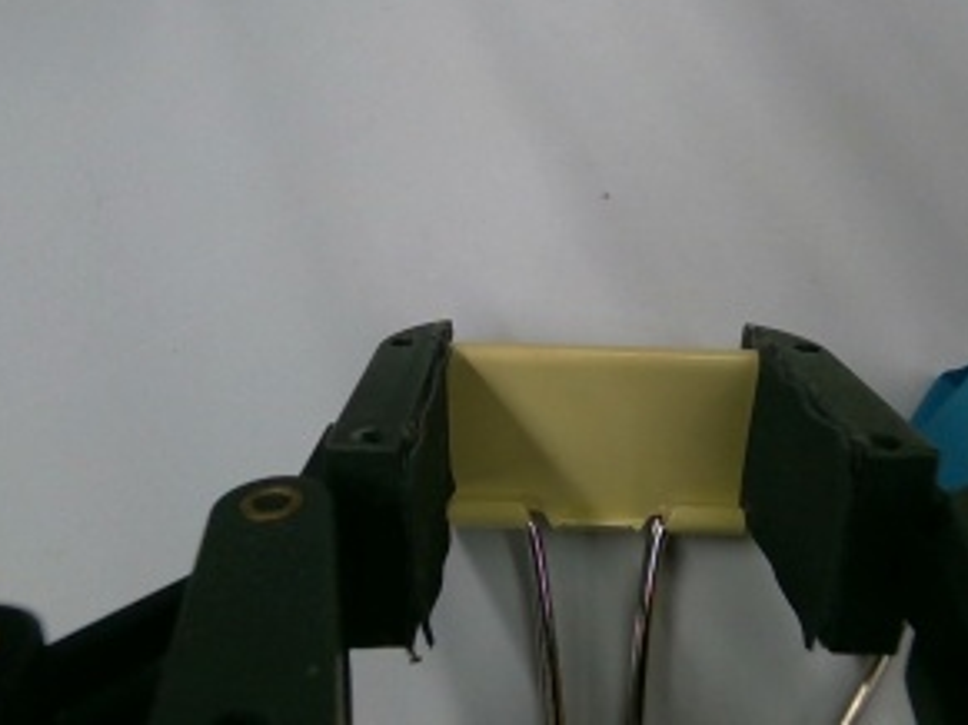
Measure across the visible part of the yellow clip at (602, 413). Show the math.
True span ≈ 2.3 cm
Edges: (599, 527), (604, 351)
Span in the image = √((604 − 599)² + (527 − 351)²) = 176 px
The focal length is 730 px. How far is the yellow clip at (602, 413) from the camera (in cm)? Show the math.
Distance from the camera = focal length × true span ÷ span in the image = 730 × 2.3 ÷ 176 = 9.5 cm
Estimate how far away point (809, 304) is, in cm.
11.9
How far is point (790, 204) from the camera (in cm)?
12.6
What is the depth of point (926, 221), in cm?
12.2
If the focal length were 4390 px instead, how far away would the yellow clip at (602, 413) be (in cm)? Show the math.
Distance from the camera = focal length × true span ÷ span in the image = 4390 × 2.3 ÷ 176 = 57.4 cm
